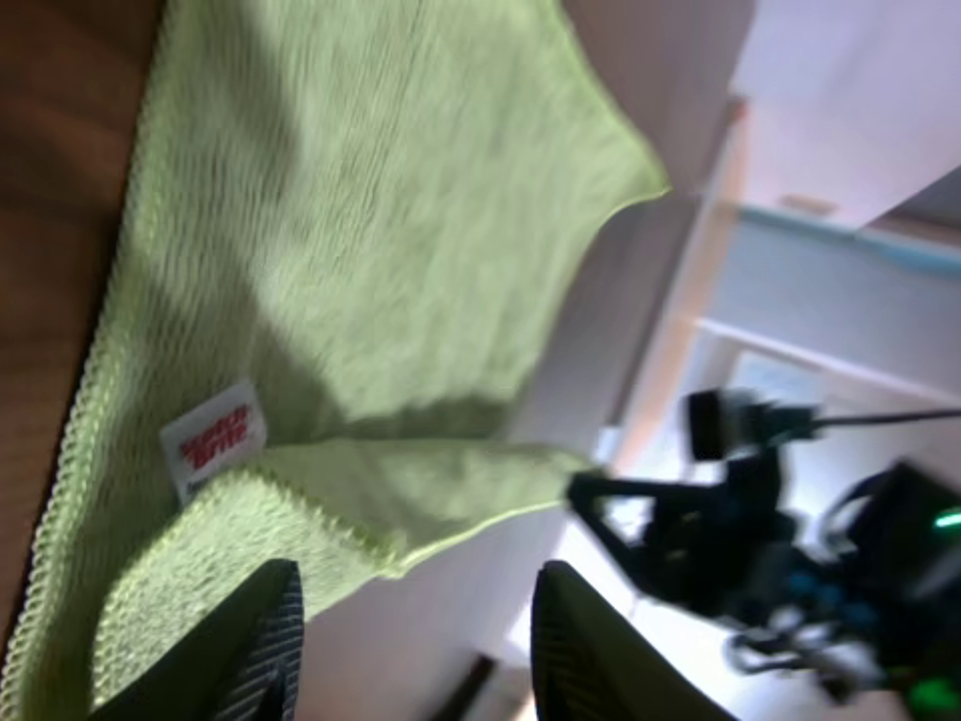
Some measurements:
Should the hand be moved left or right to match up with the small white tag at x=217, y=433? left
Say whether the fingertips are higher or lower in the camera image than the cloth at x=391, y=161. lower
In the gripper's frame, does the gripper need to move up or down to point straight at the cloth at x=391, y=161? up
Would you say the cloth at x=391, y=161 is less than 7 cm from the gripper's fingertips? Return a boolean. false
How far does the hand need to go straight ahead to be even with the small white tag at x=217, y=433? roughly 4.7 cm
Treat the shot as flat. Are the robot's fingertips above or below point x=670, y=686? above
